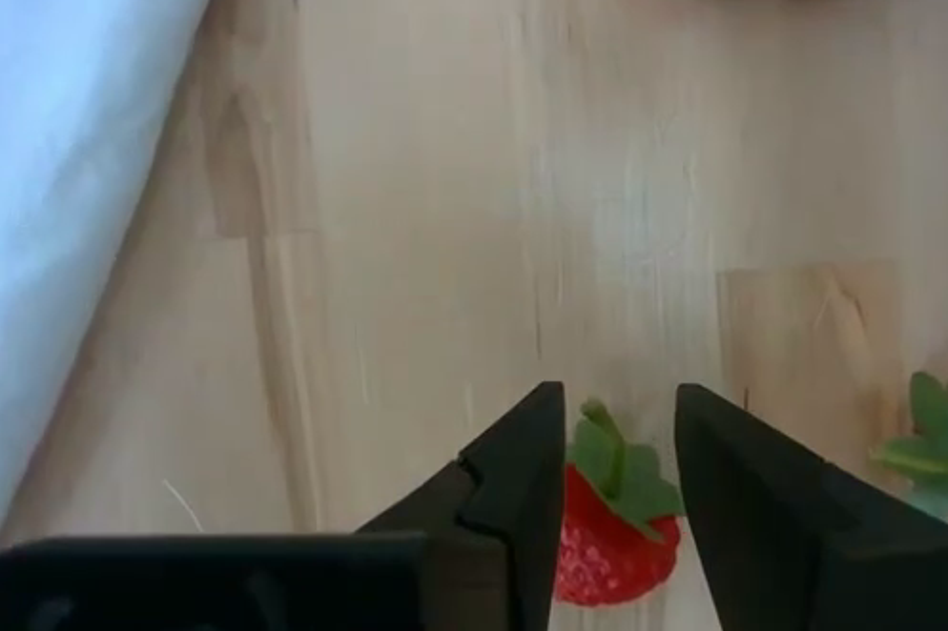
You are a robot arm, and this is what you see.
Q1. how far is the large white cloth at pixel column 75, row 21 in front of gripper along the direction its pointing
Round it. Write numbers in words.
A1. three centimetres

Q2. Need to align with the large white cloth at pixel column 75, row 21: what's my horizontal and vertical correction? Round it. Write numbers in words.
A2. left: ten centimetres / up: seven centimetres

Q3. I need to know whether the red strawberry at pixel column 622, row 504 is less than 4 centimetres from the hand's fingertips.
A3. yes

